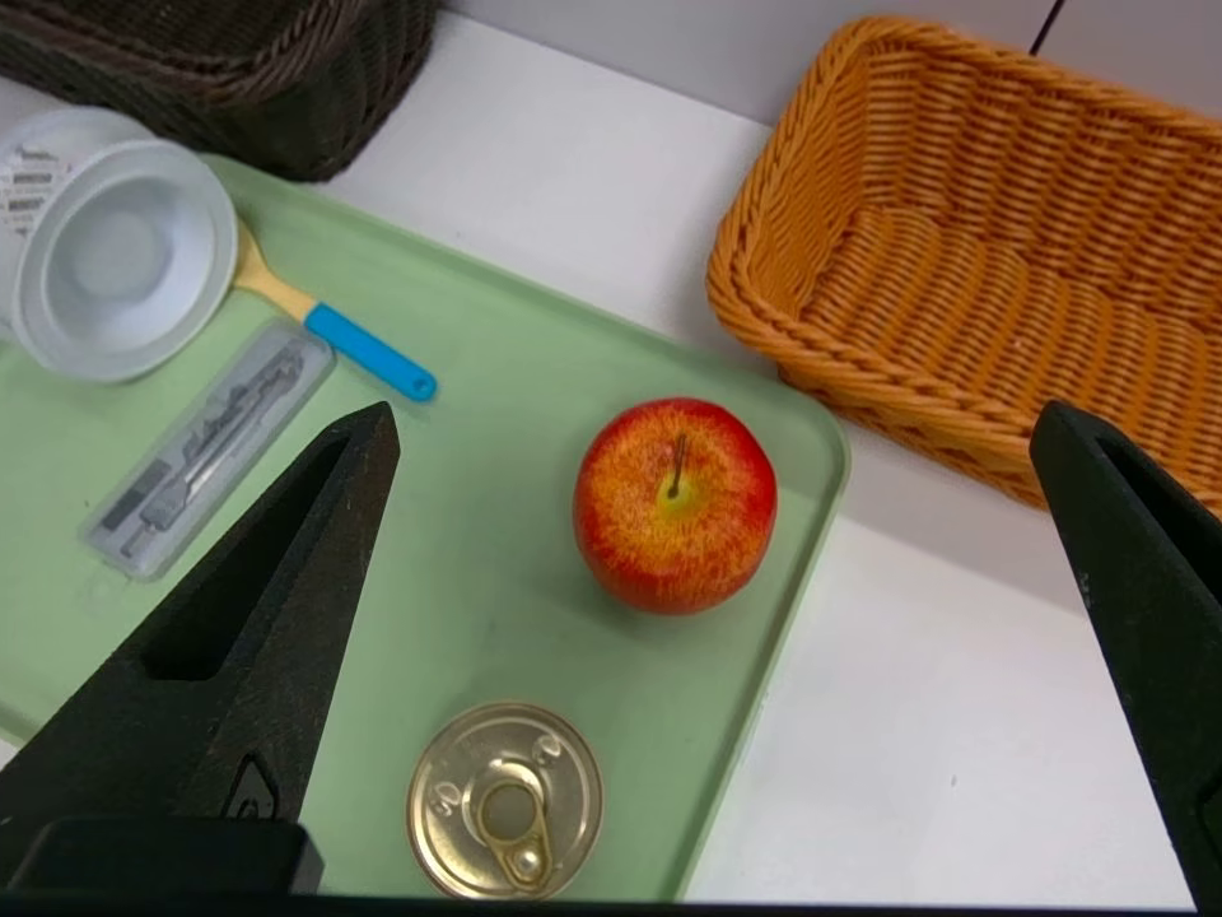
<question>Give me the width of the apple, please.
A) 4 cm
B) 7 cm
C) 2 cm</question>
<answer>B)</answer>
<question>What's the range from the camera to the apple?
A) 29 cm
B) 17 cm</question>
<answer>A)</answer>
<question>Quick one: depth of the tin?
A) 41 cm
B) 28 cm</question>
<answer>B)</answer>
